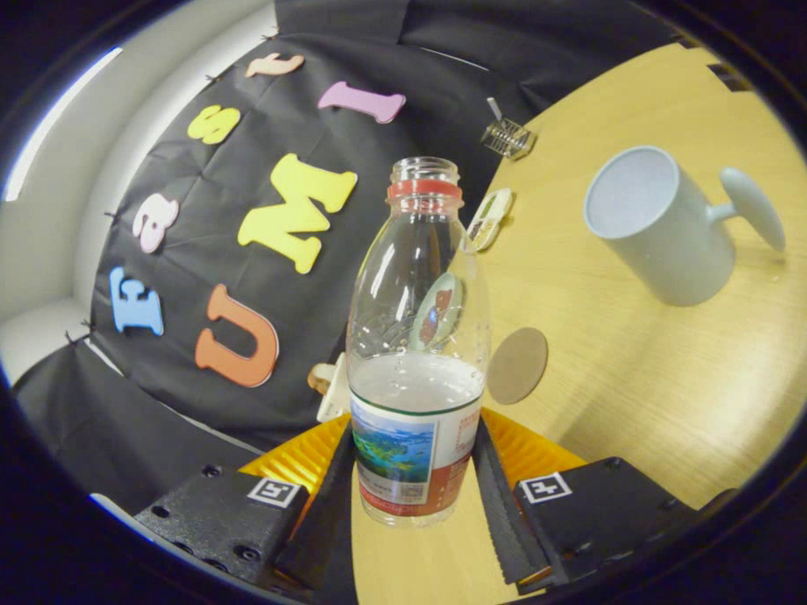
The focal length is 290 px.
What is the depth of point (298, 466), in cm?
8.6
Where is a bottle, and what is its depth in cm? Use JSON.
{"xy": [419, 307], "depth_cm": 9.9}
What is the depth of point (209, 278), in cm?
74.8
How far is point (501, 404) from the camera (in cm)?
35.1
